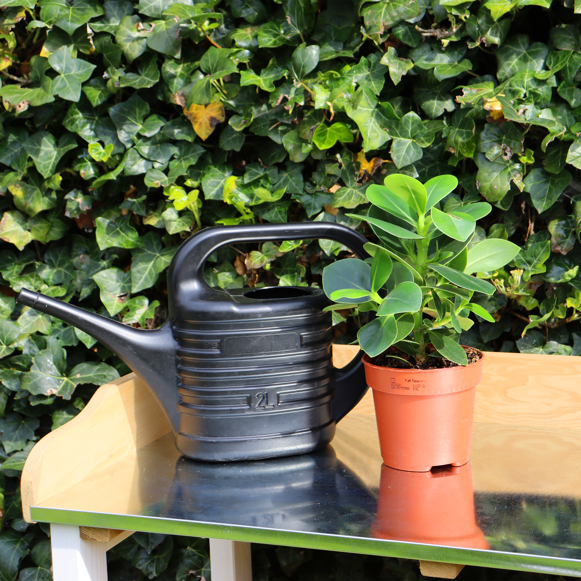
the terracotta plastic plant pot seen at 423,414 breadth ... 12.3 cm
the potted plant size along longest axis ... 28.2 cm
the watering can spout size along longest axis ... 18.6 cm
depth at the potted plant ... 84.2 cm
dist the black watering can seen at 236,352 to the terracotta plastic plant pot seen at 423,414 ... 19.6 cm
